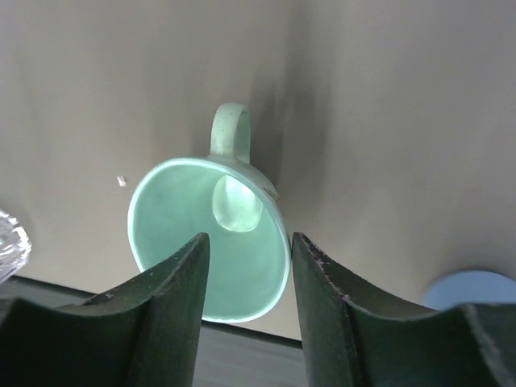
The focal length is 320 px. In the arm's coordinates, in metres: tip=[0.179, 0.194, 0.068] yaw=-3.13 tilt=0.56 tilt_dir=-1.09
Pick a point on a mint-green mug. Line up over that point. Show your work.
Mint-green mug: at (215, 195)
Spot straight below the gripper: (276, 195)
Gap right in the picture ≈ -0.033 m
Gap up in the picture ≈ 0.003 m
Picture right, in the arm's axes = (cos(yaw), sin(yaw)) = (cos(-3.13), sin(-3.13)) = (-1.000, -0.012)
Picture up, in the arm's axes = (-sin(yaw), cos(yaw)) = (0.012, -1.000)
Move = gap right * picture right + gap up * picture up = -0.033 * (-1.000, -0.012) + 0.003 * (0.012, -1.000) = (0.033, -0.003) m
Goal = tip + move = (0.179, 0.194) + (0.033, -0.003) = (0.212, 0.191) m
Distance to move = sqrt(0.033^2 + (-0.003)^2) = 0.033 m
Already lined up (within 0.02 m)? 0.033 >= 0.02, so no
